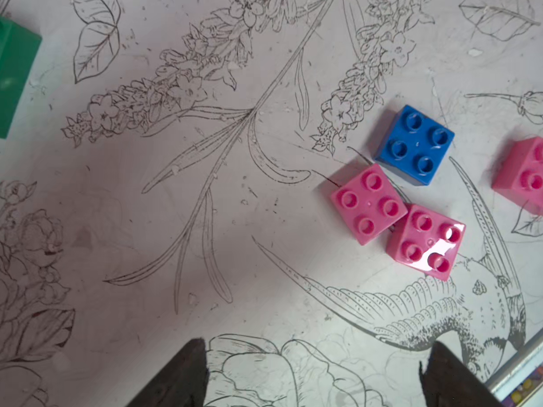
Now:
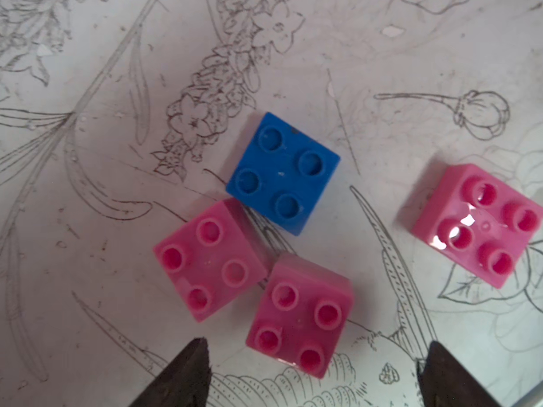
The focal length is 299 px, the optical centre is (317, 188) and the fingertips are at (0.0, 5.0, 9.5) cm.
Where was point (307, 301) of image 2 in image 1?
[438, 227]
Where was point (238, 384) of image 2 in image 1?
[373, 299]
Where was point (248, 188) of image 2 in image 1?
[400, 153]
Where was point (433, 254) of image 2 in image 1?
[507, 202]
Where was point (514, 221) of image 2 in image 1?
out of view
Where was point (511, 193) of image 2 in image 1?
out of view
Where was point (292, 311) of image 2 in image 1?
[429, 233]
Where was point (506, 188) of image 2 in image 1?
out of view
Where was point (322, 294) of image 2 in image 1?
[446, 222]
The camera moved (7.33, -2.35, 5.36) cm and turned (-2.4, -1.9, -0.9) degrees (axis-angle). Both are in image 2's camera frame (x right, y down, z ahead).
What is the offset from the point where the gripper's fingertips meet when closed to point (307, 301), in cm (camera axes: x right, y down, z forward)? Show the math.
Same point in image 1: (438, 227)
Lens distortion: small
Corrected for the turn = (438, 227) rotated by (2.4, 1.9, 0.9) degrees = (449, 217)
Parallax in x = 449 − 307 = 142 px
Pixels from centre = 449 − 317 = 132 px
Depth = (focal length × move right − pixels from centre × move ahead) ÷ parallax = (299 × 7.33 − 132 × 5.36) ÷ 142 = (2191.67 − 707.52) ÷ 142 = 1484.15 ÷ 142 = 10.5 cm
Right of the camera ≈ -0.4 cm
Down from the camera ≈ 3.7 cm
Offset = (right, down, depth) − fingertips = (-0.4, 3.7, 10.5) − (0.0, 5.0, 9.5) = (-0.4, -1.3, 1.0) cm
Between the fingers? maybe
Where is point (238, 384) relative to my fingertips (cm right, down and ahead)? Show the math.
Same point in image 1: (373, 299)
Lens distortion: small
Corrected for the turn = (373, 299) rotated by (2.4, 1.9, 0.9) degrees = (381, 287)
Parallax in x = 381 − 238 = 143 px
Pixels from centre = 381 − 317 = 64 px
Depth = (focal length × move right − pixels from centre × move ahead) ÷ parallax = (299 × 7.33 − 64 × 5.36) ÷ 143 = (2191.67 − 343.04) ÷ 143 = 1848.63 ÷ 143 = 12.9 cm
Right of the camera ≈ -3.4 cm
Down from the camera ≈ 7.9 cm
Offset = (right, down, depth) − fingertips = (-3.4, 7.9, 12.9) − (0.0, 5.0, 9.5) = (-3.4, 2.9, 3.4) cm
Between the fingers? no
